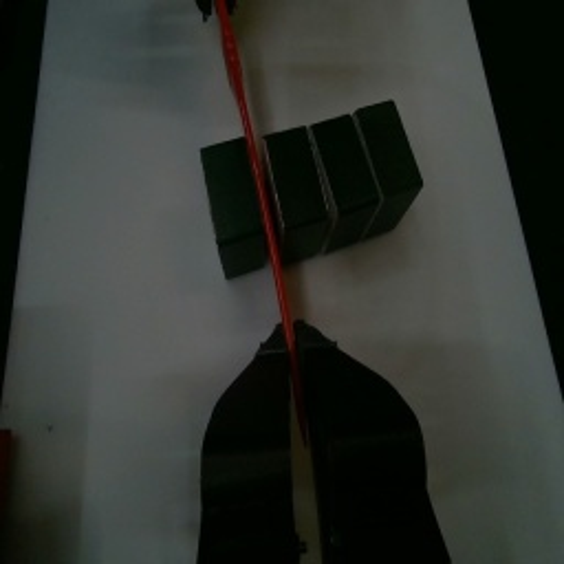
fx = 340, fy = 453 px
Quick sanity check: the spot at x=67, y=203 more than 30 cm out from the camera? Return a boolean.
false
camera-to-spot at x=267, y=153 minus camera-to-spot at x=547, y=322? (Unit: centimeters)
-2.9
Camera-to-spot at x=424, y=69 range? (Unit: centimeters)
20.3
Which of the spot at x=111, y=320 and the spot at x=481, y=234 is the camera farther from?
spot at x=481, y=234
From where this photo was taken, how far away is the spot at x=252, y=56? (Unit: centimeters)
19.5
